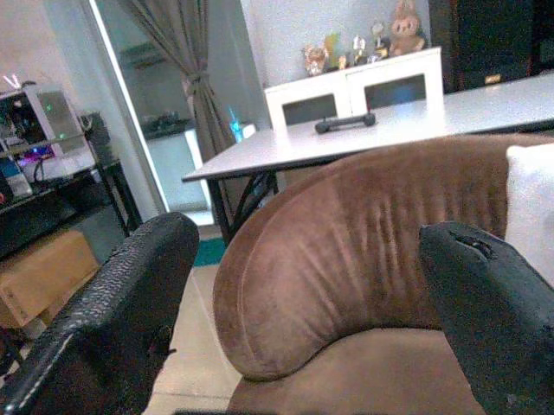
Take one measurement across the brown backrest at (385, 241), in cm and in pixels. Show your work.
Real size: about 39.1 cm
Endpoints: (359, 154), (412, 327)
Size in the image = sqrt((412 - 359)^2 + (327 - 154)^2) = 181 px
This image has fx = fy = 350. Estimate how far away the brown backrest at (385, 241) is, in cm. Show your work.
Distance = focal length * real size / size in the image = 350 * 39.1 / 181 = 75.6 cm
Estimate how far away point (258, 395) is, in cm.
66.9
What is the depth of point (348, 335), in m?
0.771
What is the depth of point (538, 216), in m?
0.480
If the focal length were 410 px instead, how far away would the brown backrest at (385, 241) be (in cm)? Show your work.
Distance = focal length * real size / size in the image = 410 * 39.1 / 181 = 88.6 cm
